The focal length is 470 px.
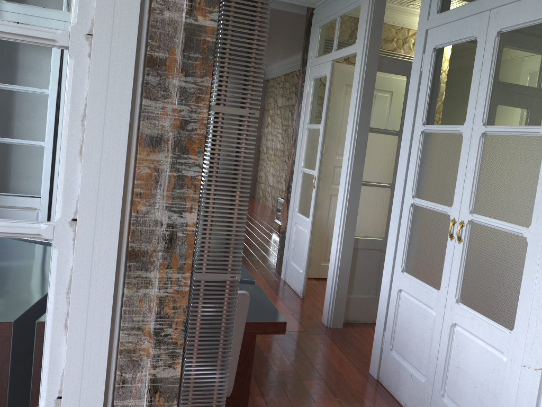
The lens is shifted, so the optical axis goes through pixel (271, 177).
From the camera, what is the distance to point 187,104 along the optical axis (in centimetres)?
109

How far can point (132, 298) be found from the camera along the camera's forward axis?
110cm

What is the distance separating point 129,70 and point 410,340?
2302 mm

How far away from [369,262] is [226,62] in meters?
3.10

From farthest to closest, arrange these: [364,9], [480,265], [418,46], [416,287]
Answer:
[364,9]
[418,46]
[416,287]
[480,265]

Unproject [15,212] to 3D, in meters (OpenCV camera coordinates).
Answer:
(-0.57, 0.08, 1.05)

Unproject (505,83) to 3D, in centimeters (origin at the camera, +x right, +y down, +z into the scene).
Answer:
(109, -43, 217)

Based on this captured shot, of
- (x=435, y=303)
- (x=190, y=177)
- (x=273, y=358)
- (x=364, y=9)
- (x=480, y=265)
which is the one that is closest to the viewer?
(x=190, y=177)

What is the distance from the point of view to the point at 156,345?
113cm

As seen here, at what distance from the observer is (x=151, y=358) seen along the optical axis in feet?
3.72

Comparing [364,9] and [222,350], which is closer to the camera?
[222,350]

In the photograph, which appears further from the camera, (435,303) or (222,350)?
(435,303)

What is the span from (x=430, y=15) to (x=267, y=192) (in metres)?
7.55

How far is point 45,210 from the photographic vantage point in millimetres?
1068

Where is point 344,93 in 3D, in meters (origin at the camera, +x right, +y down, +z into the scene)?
(0.77, -0.88, 4.89)

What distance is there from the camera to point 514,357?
1.97 meters

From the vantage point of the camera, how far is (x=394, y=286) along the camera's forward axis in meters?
2.88

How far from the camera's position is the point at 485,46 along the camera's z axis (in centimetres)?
230

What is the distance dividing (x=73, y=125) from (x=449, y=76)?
84.0 inches

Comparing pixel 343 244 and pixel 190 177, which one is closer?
pixel 190 177

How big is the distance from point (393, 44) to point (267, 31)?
13.9ft

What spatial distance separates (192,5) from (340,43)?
125 inches

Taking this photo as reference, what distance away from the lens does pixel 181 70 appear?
108 cm
